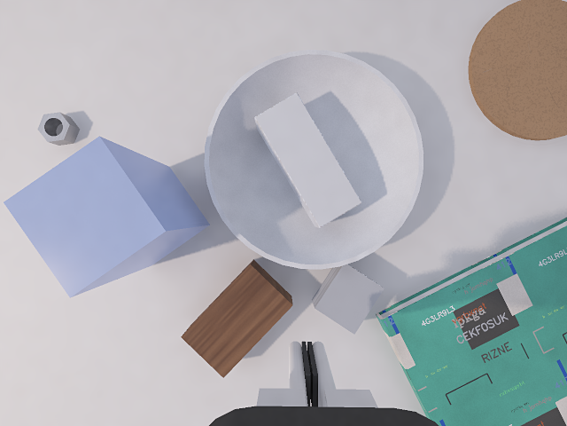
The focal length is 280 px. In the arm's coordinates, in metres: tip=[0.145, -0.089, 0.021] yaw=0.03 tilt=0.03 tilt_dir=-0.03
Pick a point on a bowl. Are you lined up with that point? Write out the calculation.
Bowl: pixel (354, 136)
Where the gripper would land: (298, 313)
Offset right in the picture ≈ 0.039 m
Offset up in the picture ≈ 0.129 m
Picture right, in the arm's axes = (cos(yaw), sin(yaw)) = (cos(0.03), sin(0.03)) = (1.000, 0.030)
Picture up, in the arm's axes = (-sin(yaw), cos(yaw)) = (-0.030, 1.000)
Move = offset right × picture right + offset up × picture up = 0.039 × (1.000, 0.030) + 0.129 × (-0.030, 1.000) = (0.035, 0.130) m
Target = tip + move = (0.145, -0.089) + (0.035, 0.130) = (0.180, 0.041) m
Length of the move = √(0.035² + 0.130²) = 0.135 m
Lined up (within 0.02 m)? 0.135 ≥ 0.02, so no
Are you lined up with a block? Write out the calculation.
Block: pixel (346, 296)
Where the gripper would land: (298, 313)
Offset right in the picture ≈ 0.031 m
Offset up in the picture ≈ 0.018 m
Picture right, in the arm's axes = (cos(yaw), sin(yaw)) = (cos(0.03), sin(0.03)) = (1.000, 0.030)
Picture up, in the arm's axes = (-sin(yaw), cos(yaw)) = (-0.030, 1.000)
Move = offset right × picture right + offset up × picture up = 0.031 × (1.000, 0.030) + 0.018 × (-0.030, 1.000) = (0.030, 0.019) m
Target = tip + move = (0.145, -0.089) + (0.030, 0.019) = (0.175, -0.070) m
Length of the move = √(0.030² + 0.019²) = 0.036 m
Lined up (within 0.02 m)? 0.036 ≥ 0.02, so no
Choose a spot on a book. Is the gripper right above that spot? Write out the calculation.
Book: pixel (490, 337)
Where the gripper would land: (298, 313)
Offset right in the picture ≈ 0.132 m
Offset up in the picture ≈ -0.012 m
Picture right, in the arm's axes = (cos(yaw), sin(yaw)) = (cos(0.03), sin(0.03)) = (1.000, 0.030)
Picture up, in the arm's axes = (-sin(yaw), cos(yaw)) = (-0.030, 1.000)
Move = offset right × picture right + offset up × picture up = 0.132 × (1.000, 0.030) + (-0.012) × (-0.030, 1.000) = (0.132, -0.008) m
Target = tip + move = (0.145, -0.089) + (0.132, -0.008) = (0.277, -0.097) m
Length of the move = √(0.132² + (-0.008)²) = 0.132 m
Lined up (within 0.02 m)? 0.132 ≥ 0.02, so no
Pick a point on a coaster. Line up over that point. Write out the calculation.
Coaster: pixel (523, 69)
Where the gripper would land: (298, 313)
Offset right in the picture ≈ 0.161 m
Offset up in the picture ≈ 0.178 m
Picture right, in the arm's axes = (cos(yaw), sin(yaw)) = (cos(0.03), sin(0.03)) = (1.000, 0.030)
Picture up, in the arm's axes = (-sin(yaw), cos(yaw)) = (-0.030, 1.000)
Move = offset right × picture right + offset up × picture up = 0.161 × (1.000, 0.030) + 0.178 × (-0.030, 1.000) = (0.156, 0.183) m
Target = tip + move = (0.145, -0.089) + (0.156, 0.183) = (0.301, 0.094) m
Length of the move = √(0.156² + 0.183²) = 0.240 m
Already lined up (within 0.02 m)? 0.240 ≥ 0.02, so no
